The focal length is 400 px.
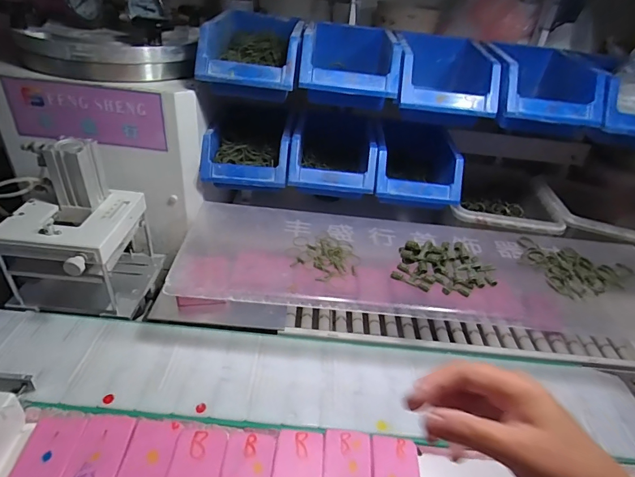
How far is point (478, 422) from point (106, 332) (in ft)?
1.39

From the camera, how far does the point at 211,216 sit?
535 mm

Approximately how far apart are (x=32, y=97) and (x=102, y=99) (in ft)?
0.29

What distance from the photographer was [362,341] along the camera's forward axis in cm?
51.9

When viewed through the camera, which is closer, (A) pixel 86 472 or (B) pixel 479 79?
(A) pixel 86 472

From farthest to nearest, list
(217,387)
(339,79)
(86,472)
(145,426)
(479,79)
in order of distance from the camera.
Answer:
(479,79)
(339,79)
(217,387)
(145,426)
(86,472)

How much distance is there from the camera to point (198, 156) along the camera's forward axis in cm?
56.8

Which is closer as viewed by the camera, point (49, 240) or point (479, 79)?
point (49, 240)

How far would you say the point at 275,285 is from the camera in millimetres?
451

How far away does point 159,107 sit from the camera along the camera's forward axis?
507 mm

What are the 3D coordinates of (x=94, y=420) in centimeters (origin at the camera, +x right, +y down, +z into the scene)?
(-21.6, 17.6, 38.5)

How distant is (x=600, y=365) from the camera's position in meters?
0.54

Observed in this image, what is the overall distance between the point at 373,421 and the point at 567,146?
1.907 ft

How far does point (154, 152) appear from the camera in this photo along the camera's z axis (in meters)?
0.54

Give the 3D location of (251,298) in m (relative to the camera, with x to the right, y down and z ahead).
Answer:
(-0.073, 0.066, 0.437)

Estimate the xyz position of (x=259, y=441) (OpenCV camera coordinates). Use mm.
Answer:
(-56, 195, 382)

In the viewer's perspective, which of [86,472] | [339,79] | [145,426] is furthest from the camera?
[339,79]

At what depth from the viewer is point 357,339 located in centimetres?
52.1

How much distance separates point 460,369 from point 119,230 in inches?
16.43

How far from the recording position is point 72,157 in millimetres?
466

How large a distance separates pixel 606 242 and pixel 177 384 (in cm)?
63.7

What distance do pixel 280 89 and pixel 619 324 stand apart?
23.08 inches

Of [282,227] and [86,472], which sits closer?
[86,472]
